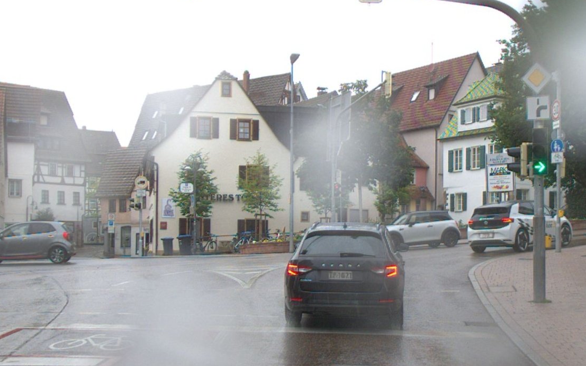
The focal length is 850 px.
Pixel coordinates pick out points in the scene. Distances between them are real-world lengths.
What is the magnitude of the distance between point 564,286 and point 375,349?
7.58m

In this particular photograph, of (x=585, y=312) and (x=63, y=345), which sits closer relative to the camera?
(x=63, y=345)

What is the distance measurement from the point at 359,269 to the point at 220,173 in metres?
43.6

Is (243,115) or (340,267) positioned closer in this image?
(340,267)

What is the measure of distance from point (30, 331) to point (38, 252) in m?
20.0

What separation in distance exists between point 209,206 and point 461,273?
35.0 meters

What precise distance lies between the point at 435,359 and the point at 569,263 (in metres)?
12.4

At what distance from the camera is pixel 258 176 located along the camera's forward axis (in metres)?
52.1

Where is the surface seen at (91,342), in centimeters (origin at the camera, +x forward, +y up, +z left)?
(1076, -191, 252)

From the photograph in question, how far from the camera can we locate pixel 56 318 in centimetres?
1322

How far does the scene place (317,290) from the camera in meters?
11.6

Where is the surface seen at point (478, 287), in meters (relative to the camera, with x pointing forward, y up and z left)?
(17.78, -2.11, -3.91)

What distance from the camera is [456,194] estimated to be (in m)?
66.7

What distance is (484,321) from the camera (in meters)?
13.5

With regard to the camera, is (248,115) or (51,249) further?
(248,115)

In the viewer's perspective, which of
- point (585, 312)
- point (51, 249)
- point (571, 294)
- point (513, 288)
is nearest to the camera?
point (585, 312)

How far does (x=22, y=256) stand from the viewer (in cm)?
3081

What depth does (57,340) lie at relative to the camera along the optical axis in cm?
1101

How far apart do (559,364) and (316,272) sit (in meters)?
3.55

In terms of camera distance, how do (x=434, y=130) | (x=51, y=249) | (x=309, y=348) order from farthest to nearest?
(x=434, y=130) → (x=51, y=249) → (x=309, y=348)

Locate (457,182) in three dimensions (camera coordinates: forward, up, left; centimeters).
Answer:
(6655, 2, -1290)

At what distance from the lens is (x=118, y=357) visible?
977 centimetres

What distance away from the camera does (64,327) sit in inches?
483
